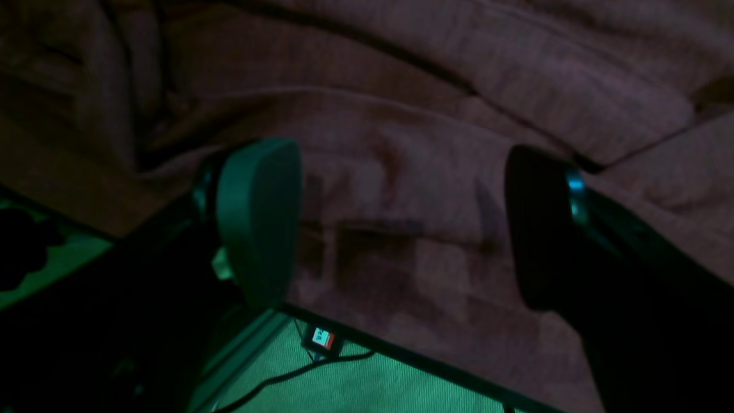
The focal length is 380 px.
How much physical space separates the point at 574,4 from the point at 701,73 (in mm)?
59

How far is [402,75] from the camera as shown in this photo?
0.170 metres

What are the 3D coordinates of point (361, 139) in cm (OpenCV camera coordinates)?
(-0.2, -3.1, 17.5)

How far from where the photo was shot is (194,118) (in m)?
0.190

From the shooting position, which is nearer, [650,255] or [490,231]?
[650,255]

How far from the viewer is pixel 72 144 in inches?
8.12

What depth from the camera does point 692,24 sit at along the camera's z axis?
0.464ft

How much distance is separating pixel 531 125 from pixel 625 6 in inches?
2.34

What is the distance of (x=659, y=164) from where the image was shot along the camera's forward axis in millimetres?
151

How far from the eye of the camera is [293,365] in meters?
1.038

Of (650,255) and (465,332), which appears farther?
(465,332)

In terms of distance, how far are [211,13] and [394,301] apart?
6.32 inches

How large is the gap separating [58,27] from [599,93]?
254mm

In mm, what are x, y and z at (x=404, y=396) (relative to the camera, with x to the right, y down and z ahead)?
(102, 502, 1008)

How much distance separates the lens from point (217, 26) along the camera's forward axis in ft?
0.599

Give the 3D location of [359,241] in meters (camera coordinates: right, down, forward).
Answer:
(-0.003, 0.017, 0.183)

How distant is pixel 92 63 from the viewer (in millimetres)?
189

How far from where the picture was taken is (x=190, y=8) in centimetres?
18.4

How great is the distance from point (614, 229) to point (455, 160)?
10.5 cm

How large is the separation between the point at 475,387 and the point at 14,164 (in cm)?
26.7
